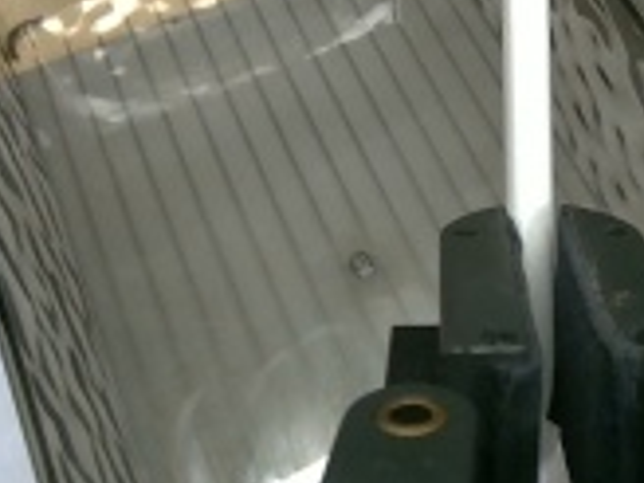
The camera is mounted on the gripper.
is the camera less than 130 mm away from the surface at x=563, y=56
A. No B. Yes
A
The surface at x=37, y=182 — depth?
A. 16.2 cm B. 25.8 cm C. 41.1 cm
B
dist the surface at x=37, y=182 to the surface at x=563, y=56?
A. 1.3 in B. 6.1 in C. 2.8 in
B
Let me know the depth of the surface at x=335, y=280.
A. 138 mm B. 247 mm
B
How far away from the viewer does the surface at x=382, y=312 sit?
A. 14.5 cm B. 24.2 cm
B
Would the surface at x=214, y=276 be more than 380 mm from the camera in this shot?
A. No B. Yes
A
